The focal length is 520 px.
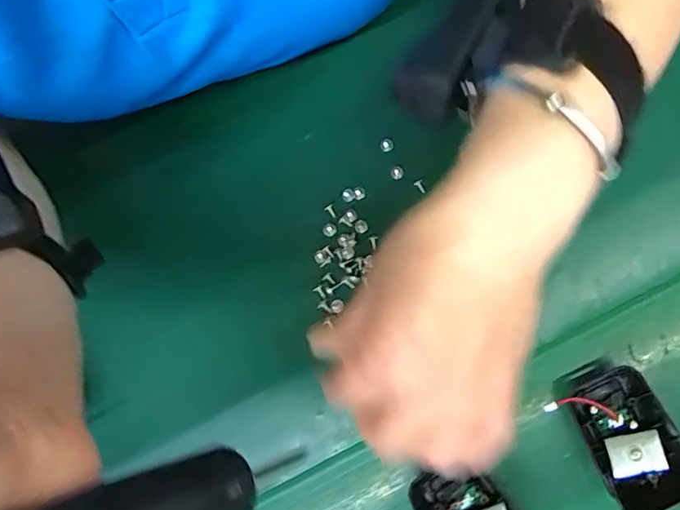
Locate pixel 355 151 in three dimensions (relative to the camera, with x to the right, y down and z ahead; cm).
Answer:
(1.1, -6.2, 31.6)

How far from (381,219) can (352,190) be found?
0.96 inches

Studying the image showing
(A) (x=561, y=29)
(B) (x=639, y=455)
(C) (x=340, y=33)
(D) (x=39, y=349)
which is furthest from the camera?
(C) (x=340, y=33)

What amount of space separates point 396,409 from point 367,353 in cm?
2.5

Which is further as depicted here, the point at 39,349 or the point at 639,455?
the point at 639,455

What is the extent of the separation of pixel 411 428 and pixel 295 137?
0.19 meters

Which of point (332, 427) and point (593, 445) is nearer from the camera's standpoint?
point (593, 445)

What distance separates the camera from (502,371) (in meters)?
0.20

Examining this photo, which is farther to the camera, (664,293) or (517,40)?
(664,293)

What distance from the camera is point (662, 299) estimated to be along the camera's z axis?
267 millimetres

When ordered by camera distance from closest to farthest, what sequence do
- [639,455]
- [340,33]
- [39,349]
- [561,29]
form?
[561,29], [39,349], [639,455], [340,33]

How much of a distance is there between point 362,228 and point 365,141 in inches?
2.12

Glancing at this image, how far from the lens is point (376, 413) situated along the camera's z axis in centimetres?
20.2

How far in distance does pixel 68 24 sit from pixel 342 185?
144 millimetres

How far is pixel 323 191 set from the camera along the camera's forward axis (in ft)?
1.02

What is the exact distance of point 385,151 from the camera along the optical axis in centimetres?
30.9

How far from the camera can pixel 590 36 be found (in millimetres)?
177

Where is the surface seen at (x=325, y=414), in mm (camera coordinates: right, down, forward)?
(-6, 93, 310)

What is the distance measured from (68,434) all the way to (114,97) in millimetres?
166

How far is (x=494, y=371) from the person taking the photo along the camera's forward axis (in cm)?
19.2

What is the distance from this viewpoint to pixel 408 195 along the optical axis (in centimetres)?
30.1

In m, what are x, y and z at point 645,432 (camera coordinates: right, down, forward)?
(0.161, 0.094, 0.252)

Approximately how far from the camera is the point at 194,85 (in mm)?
297
